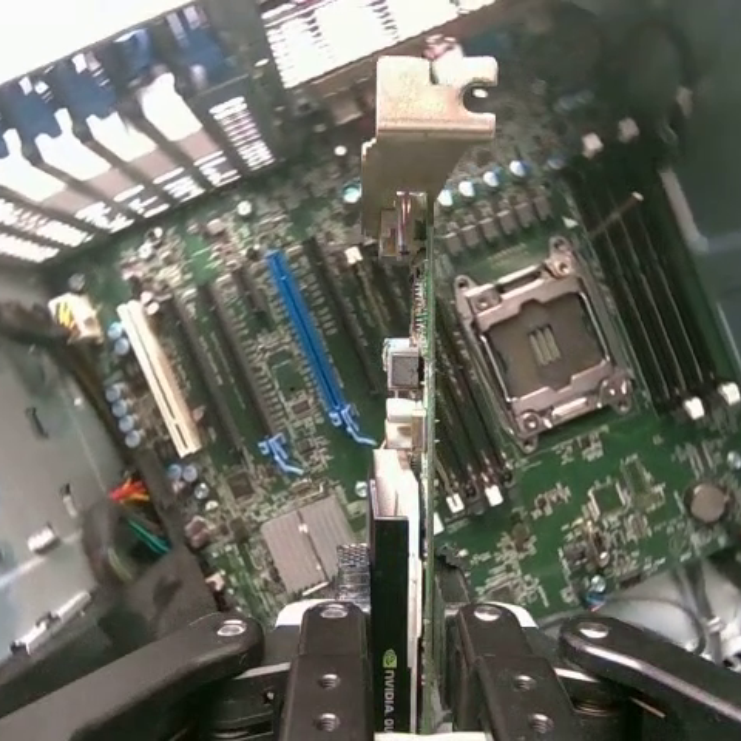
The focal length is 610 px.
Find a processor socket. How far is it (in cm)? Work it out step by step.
Position in the image: (537, 335)
Opposite edges: (515, 274), (574, 418)
Apparent span = √((574 − 515)² + (418 − 274)²) = 156 px
Physical span ≈ 8.4 cm
Depth = focal length × physical span ÷ apparent span = 610 × 8.4 ÷ 156 = 32.8 cm
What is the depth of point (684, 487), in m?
0.332
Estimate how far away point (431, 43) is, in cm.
29.4
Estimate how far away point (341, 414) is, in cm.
32.0
